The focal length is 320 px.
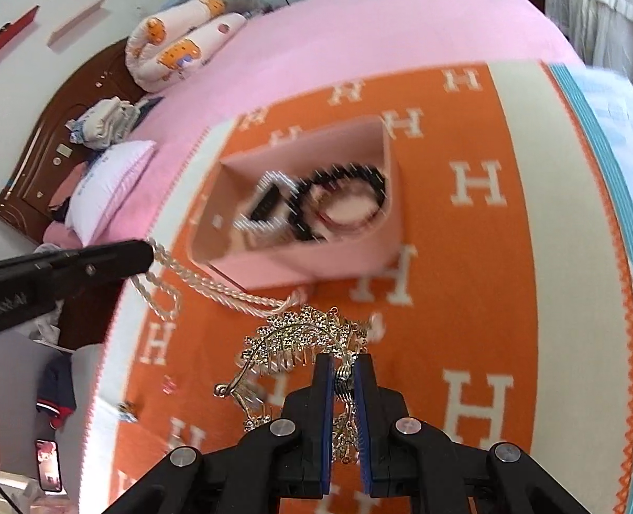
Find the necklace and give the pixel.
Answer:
(201, 286)

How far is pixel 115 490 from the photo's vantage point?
0.23m

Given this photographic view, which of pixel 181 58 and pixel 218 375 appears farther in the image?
pixel 181 58

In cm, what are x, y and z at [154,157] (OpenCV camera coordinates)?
(-52.9, -33.2, 92.0)

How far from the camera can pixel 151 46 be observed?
131.6cm

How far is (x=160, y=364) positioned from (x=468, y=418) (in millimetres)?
274

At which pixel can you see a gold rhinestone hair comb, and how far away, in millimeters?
[298,338], 140 millimeters

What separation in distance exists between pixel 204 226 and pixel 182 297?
81 millimetres

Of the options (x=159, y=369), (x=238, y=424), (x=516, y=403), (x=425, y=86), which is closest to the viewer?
(x=516, y=403)

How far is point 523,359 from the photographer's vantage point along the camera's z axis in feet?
0.50

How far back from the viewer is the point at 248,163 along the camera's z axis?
31.0cm

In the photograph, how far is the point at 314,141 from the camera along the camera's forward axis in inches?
10.95

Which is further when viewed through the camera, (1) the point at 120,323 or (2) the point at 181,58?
(2) the point at 181,58

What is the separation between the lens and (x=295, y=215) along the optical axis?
25.5cm

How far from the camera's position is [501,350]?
0.16 meters

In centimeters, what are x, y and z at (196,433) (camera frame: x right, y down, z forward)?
(-10.2, 14.2, 22.3)

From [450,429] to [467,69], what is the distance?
1.258ft

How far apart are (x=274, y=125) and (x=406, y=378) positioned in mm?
357

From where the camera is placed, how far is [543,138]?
0.727 feet
